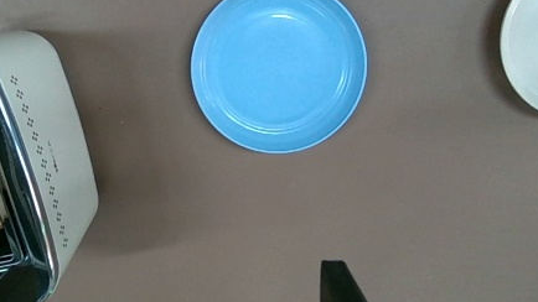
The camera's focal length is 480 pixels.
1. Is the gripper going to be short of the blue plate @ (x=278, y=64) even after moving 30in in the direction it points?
no
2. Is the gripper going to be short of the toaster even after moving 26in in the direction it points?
no
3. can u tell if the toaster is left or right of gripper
left
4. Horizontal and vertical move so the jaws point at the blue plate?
right: 3.4in, up: 2.3in
